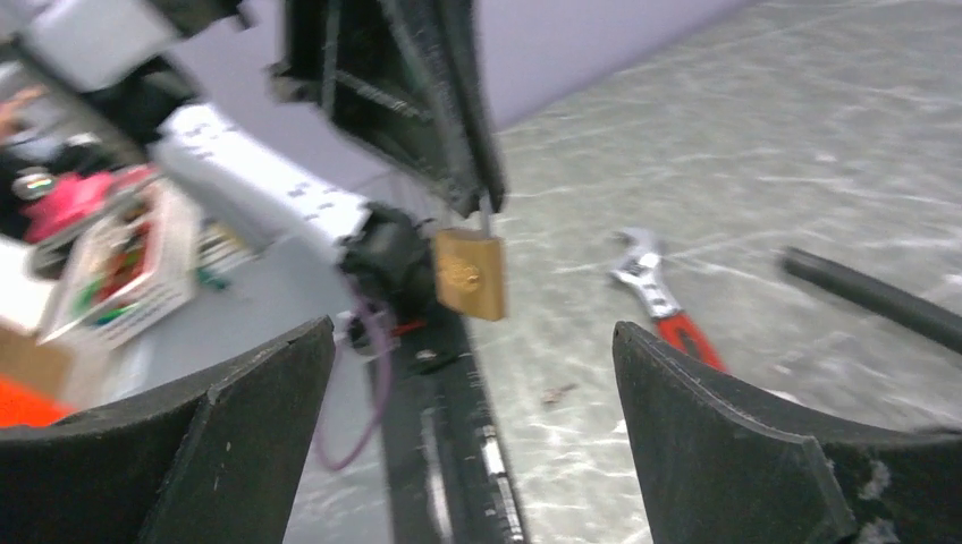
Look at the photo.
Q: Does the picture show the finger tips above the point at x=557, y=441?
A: yes
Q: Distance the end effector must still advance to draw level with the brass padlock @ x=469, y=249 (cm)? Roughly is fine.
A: 4
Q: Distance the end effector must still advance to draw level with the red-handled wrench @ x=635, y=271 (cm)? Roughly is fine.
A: 25
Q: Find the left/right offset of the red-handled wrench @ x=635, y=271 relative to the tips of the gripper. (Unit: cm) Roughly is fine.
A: right by 16
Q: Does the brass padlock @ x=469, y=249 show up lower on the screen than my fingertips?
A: no
